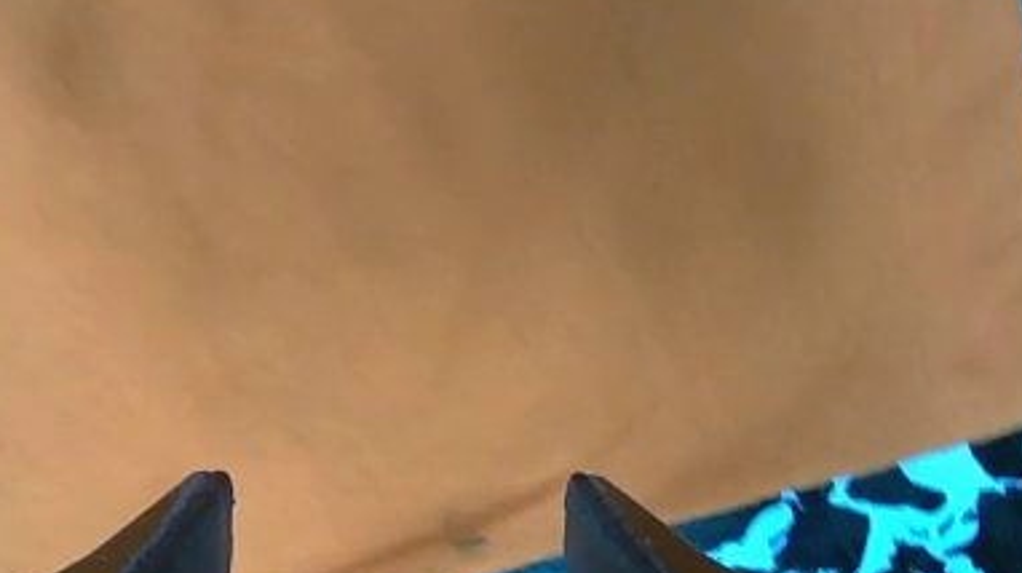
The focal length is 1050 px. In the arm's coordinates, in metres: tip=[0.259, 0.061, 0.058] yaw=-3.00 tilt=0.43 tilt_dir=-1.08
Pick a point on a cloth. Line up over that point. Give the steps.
Cloth: pixel (405, 119)
Going straight down, the gripper lands at: (437, 360)
Offset right in the picture ≈ -0.005 m
Offset up in the picture ≈ 0.044 m
Picture right, in the arm's axes = (cos(yaw), sin(yaw)) = (cos(-3.00), sin(-3.00)) = (-0.990, -0.141)
Picture up, in the arm's axes = (-sin(yaw), cos(yaw)) = (0.141, -0.990)
Move = offset right × picture right + offset up × picture up = -0.005 × (-0.990, -0.141) + 0.044 × (0.141, -0.990) = (0.011, -0.043) m
New position = tip + move = (0.259, 0.061) + (0.011, -0.043) = (0.270, 0.018) m
Length of the move = √(0.011² + (-0.043)²) = 0.044 m
Lined up to begin with (within 0.02 m)? 0.044 ≥ 0.02, so no
